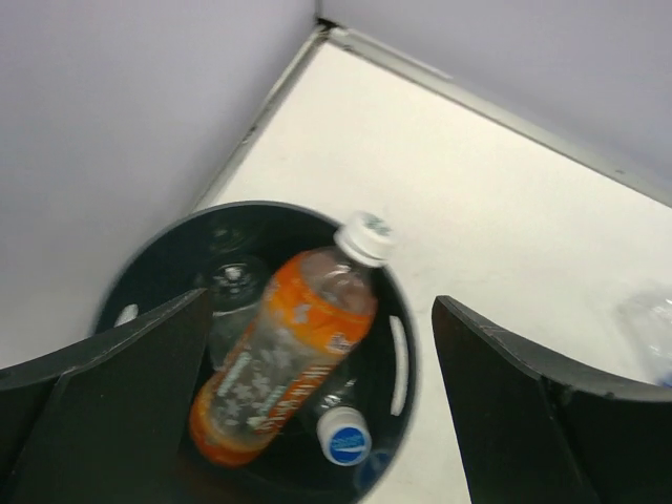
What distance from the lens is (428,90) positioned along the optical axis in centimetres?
57.5

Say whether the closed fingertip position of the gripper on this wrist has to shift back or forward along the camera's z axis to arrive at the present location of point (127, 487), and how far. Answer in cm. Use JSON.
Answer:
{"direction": "back", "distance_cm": 5.7}

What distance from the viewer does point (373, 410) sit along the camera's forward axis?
0.270 metres

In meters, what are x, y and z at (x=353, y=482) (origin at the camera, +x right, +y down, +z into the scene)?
(0.012, 0.135, 0.246)

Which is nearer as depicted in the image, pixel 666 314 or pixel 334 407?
pixel 334 407

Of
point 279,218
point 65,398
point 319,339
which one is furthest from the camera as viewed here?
point 279,218

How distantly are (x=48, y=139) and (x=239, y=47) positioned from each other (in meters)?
0.244

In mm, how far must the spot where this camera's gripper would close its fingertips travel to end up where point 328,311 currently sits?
86

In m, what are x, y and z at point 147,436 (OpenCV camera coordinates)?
(-0.046, 0.045, 0.102)

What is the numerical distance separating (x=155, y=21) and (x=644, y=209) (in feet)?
1.978

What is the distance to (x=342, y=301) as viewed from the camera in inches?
9.31

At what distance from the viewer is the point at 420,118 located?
562mm

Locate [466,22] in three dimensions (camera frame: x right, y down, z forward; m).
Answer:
(0.158, -0.279, 0.487)

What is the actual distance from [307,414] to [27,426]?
24.5 centimetres

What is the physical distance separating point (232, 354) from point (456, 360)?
0.659 feet

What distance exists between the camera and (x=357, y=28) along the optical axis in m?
0.585

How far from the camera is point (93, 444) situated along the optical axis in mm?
79

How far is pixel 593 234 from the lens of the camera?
1.716 feet

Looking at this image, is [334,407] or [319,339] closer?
[319,339]

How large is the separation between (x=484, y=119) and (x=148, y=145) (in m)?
0.430

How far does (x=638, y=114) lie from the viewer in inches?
18.56

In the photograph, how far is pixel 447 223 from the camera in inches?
20.53

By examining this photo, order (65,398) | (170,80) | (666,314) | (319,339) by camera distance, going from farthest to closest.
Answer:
(666,314), (170,80), (319,339), (65,398)

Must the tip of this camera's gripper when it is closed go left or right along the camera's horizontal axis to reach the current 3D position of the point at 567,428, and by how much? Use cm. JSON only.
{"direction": "right", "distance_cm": 4.1}

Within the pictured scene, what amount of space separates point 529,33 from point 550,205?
0.683 feet

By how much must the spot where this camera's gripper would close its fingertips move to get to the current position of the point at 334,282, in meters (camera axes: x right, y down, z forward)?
(0.005, -0.002, 0.087)

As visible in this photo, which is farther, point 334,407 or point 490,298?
point 490,298
